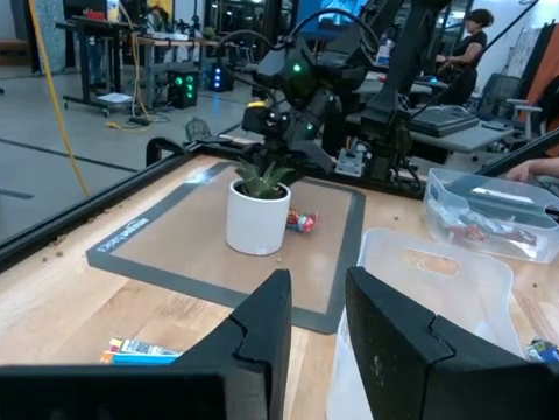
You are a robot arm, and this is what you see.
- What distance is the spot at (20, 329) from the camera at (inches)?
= 12.0
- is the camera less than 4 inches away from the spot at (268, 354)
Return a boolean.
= True
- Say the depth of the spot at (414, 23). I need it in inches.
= 25.5
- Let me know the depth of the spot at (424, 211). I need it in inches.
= 25.2
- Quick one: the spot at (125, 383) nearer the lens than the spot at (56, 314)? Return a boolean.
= True
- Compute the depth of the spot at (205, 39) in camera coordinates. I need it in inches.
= 166.7
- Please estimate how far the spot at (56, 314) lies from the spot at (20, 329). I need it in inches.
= 1.1
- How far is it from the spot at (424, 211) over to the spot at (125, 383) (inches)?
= 25.9
